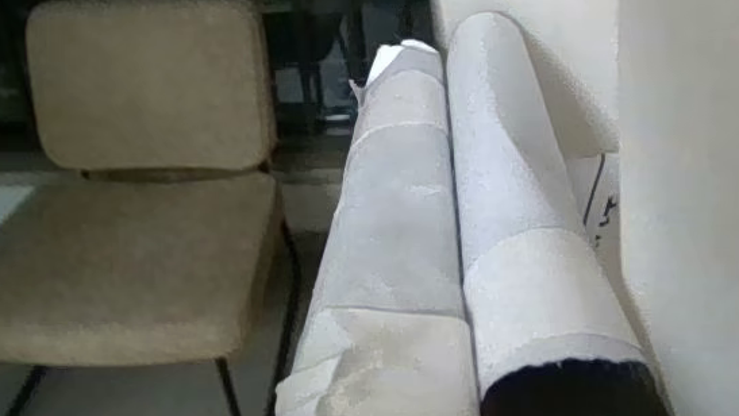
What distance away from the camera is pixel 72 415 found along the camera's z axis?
197.1 cm

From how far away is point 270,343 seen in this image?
209.6 centimetres

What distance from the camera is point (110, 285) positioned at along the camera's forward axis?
171.7 centimetres

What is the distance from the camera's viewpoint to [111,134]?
6.615 ft

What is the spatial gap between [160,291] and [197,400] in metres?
0.395

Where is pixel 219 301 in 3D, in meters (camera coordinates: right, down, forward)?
(-0.282, 0.174, 1.637)

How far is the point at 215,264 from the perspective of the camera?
5.703ft

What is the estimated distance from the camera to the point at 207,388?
2000mm

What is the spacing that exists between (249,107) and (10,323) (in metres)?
0.667

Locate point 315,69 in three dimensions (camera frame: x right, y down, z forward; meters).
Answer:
(-0.145, -0.354, 2.221)

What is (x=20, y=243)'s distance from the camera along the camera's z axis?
185.6 centimetres

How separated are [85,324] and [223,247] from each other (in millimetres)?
303

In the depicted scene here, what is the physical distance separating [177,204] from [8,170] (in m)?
0.661

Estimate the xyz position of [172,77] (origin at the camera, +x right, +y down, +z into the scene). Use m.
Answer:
(-0.449, -0.291, 1.939)

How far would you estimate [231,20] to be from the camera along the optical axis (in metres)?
1.867

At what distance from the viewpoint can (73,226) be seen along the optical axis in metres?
1.897
